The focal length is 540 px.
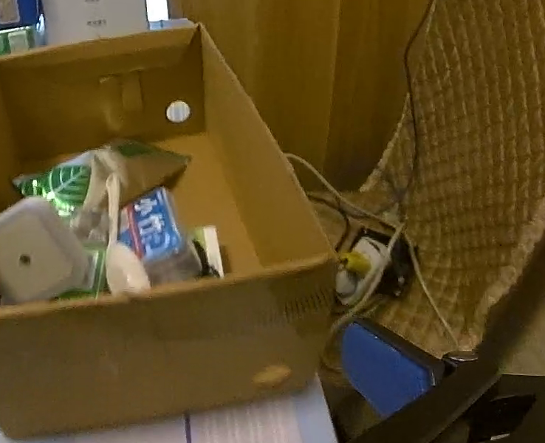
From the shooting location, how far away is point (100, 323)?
0.872ft

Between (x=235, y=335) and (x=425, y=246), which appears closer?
(x=235, y=335)

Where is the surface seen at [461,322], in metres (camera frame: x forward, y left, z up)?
(0.838, -0.305, -0.159)

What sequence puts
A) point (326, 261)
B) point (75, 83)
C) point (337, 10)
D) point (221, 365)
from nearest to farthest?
1. point (326, 261)
2. point (221, 365)
3. point (75, 83)
4. point (337, 10)

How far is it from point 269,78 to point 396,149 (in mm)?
267

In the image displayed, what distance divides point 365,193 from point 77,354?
857mm

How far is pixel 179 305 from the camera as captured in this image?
27.4 cm

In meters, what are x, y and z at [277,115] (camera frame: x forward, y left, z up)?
(1.026, -0.011, 0.196)

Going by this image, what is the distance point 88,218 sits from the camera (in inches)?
15.67

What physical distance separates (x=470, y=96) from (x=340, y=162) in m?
0.384

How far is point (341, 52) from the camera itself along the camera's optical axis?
3.197 ft

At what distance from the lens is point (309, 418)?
0.358m

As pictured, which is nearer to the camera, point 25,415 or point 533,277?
point 25,415

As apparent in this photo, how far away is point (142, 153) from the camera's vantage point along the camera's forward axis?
1.674 ft

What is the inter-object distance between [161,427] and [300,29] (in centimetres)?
75.1

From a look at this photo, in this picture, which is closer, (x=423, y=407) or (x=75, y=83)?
(x=423, y=407)

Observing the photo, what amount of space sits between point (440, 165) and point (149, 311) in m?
0.725

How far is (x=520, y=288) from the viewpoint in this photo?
835 mm

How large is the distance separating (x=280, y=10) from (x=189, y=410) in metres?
0.724

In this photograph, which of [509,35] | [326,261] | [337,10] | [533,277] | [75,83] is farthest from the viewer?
[337,10]

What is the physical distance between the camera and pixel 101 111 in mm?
538

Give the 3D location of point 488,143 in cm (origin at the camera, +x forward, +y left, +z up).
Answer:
(76.9, -32.1, 10.8)

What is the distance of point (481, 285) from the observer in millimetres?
791
